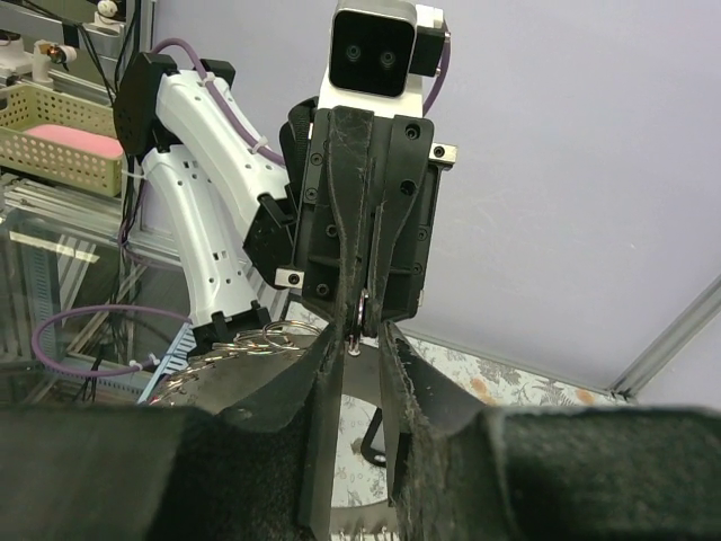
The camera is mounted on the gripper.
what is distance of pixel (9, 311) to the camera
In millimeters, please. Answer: I'd estimate 704mm.
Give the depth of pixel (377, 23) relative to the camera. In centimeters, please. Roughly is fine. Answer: Its depth is about 21cm.
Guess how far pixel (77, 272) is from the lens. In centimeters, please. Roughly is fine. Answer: Estimated at 73cm.
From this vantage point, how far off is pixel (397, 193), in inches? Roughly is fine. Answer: That's 8in.
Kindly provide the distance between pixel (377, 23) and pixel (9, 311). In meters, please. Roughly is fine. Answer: Around 0.78m, point to point.
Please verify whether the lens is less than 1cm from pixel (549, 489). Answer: No.
